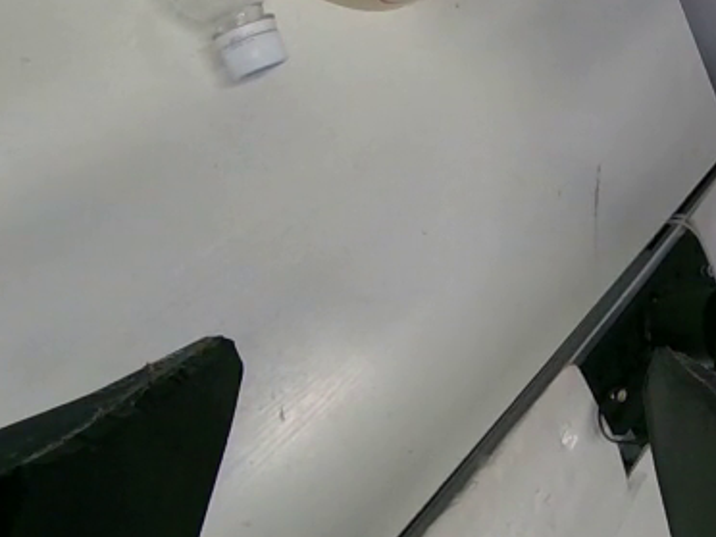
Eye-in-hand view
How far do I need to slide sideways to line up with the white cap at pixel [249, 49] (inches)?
Left: 4.0 inches.

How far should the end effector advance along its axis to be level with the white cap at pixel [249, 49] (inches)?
9.0 inches.

